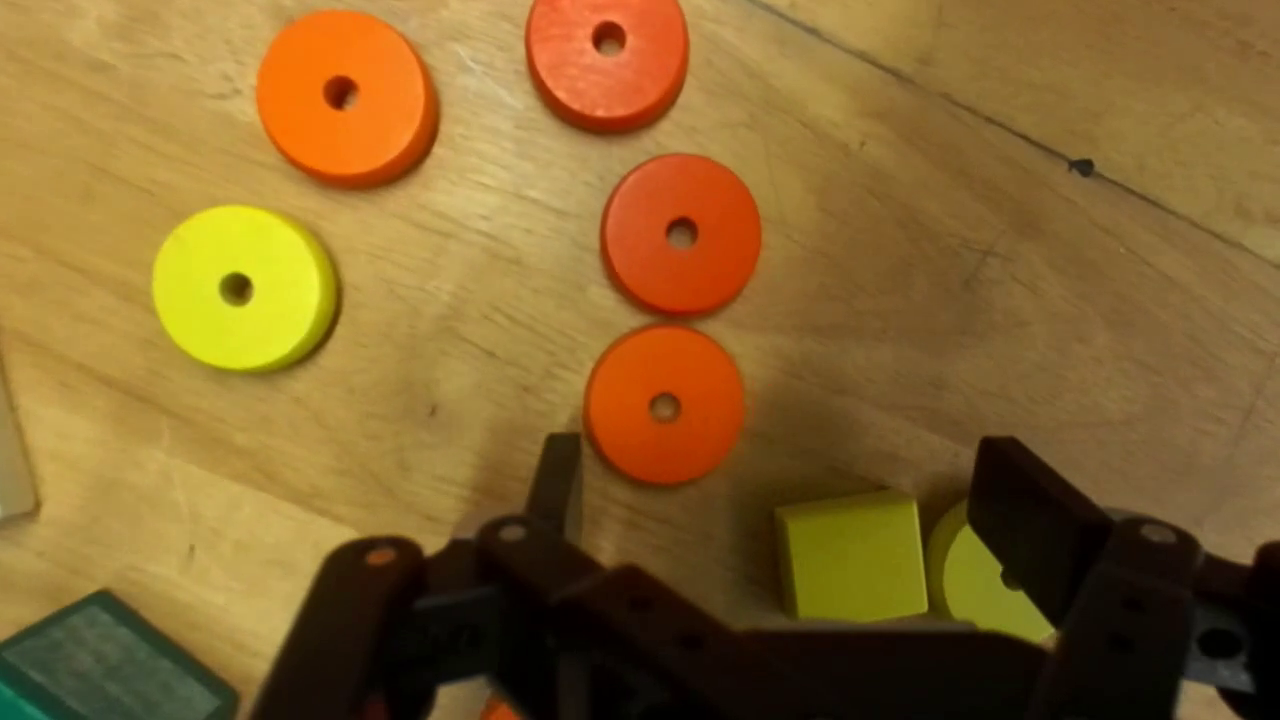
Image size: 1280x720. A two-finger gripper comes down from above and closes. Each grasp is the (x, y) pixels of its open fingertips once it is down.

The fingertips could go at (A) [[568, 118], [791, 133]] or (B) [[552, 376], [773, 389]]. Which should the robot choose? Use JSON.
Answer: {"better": "B", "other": "slips"}

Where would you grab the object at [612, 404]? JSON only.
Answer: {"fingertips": [[621, 494], [723, 143]]}

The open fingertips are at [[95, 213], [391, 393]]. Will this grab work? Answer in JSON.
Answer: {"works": true}

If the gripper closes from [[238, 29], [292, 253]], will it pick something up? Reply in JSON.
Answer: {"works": false, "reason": "finger_hits_object"}

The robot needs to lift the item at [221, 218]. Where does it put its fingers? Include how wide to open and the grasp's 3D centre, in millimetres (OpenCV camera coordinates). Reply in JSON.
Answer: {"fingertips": [[128, 260], [378, 326]], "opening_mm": 56, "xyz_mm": [-87, -16, 165]}

